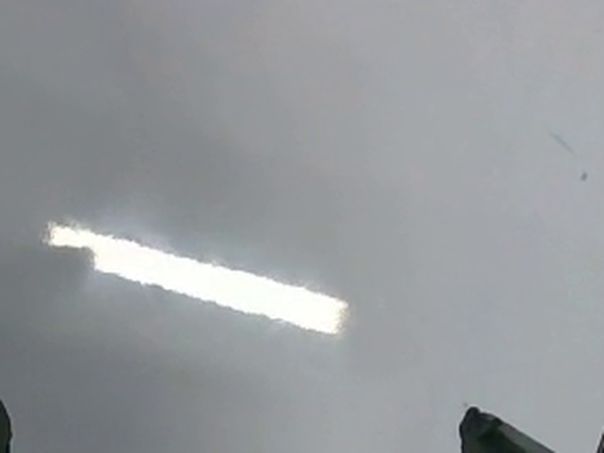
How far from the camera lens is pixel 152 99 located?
0.861 ft

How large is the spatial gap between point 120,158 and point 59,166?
19 mm

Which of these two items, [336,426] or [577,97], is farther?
[577,97]

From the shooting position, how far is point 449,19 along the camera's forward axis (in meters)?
0.289

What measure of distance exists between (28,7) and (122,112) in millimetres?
43

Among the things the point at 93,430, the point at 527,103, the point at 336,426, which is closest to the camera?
the point at 93,430

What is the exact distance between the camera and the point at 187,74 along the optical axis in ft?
0.871

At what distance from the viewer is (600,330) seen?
301mm

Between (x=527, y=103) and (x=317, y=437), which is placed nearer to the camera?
(x=317, y=437)

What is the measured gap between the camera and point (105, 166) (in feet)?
0.844

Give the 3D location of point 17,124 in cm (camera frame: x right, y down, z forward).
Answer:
(-8.8, -3.1, 25.4)

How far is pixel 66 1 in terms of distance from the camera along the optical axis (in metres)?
0.260

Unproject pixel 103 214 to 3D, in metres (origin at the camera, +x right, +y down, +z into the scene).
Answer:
(-0.062, -0.003, 0.256)

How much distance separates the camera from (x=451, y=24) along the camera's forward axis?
11.39 inches

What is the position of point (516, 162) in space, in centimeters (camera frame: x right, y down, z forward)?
(7.4, -2.2, 29.4)

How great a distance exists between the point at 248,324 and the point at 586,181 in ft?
0.436

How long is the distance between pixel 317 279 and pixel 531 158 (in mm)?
89

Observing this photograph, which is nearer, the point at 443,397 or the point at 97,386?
the point at 97,386

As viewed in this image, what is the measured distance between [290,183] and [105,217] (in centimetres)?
6.0

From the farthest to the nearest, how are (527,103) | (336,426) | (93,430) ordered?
1. (527,103)
2. (336,426)
3. (93,430)

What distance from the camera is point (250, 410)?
0.263 metres

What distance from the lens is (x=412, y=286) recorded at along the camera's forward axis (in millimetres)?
280

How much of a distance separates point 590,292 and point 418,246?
6.9 cm
